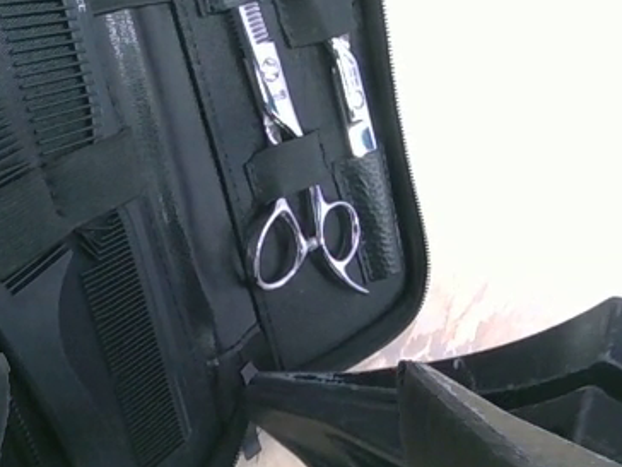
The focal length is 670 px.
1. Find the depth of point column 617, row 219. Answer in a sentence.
Point column 617, row 219 sits about 509 mm away.
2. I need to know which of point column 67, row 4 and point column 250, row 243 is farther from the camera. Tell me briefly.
Point column 250, row 243, I'd say.
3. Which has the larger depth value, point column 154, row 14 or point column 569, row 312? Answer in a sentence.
Point column 569, row 312 is further.
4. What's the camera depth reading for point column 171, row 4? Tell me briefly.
207 mm.
